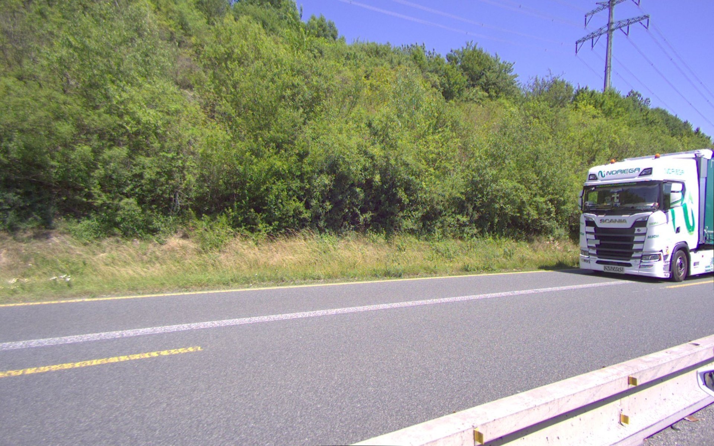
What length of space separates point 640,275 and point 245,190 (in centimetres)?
1292

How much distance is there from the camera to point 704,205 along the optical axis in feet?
41.1

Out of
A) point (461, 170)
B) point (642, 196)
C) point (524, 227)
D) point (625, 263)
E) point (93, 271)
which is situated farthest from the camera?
point (524, 227)

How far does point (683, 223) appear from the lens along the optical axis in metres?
11.7

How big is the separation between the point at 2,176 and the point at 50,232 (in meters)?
1.74

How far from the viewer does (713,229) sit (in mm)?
12666

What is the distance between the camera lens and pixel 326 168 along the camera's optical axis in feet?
43.7

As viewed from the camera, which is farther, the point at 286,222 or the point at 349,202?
the point at 349,202

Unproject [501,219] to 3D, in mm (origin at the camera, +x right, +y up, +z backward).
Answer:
(7178, 288, -18612)

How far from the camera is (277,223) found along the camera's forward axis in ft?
41.6

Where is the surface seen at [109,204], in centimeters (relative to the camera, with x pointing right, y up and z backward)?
(-715, 58, -1044)

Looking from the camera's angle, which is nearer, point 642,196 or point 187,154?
point 187,154

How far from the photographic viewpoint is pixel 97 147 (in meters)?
10.3

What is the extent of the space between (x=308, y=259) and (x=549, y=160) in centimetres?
1424

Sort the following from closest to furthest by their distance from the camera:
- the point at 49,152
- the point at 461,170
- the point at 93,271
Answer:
the point at 93,271, the point at 49,152, the point at 461,170

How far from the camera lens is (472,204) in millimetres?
17460

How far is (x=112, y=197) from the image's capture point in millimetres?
10487

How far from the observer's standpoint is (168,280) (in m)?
8.25

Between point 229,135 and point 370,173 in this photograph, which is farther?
point 370,173

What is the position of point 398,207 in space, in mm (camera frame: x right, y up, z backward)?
(1770, 798, -16968)

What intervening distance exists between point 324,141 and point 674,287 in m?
11.0

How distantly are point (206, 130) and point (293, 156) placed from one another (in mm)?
2905

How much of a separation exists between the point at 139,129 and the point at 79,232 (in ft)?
13.4
